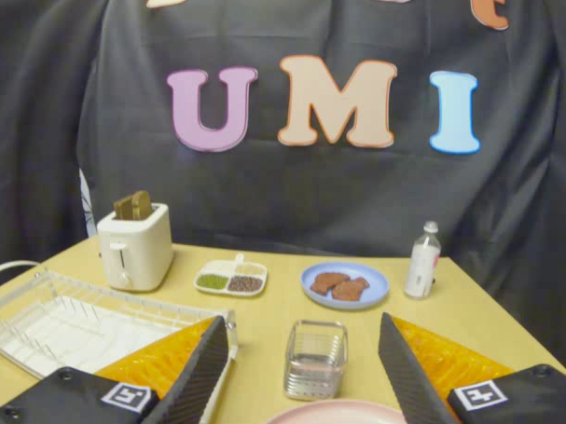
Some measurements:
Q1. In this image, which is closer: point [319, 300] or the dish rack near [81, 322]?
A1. The dish rack near [81, 322] is in front.

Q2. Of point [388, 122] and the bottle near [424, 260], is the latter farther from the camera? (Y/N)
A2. N

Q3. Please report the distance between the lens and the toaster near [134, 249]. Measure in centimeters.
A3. Roughly 57.8 centimeters from the viewpoint.

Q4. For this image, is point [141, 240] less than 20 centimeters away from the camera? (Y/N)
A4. N

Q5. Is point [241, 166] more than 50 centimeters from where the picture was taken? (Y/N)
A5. Y

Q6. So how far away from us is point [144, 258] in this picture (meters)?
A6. Roughly 0.596 meters.

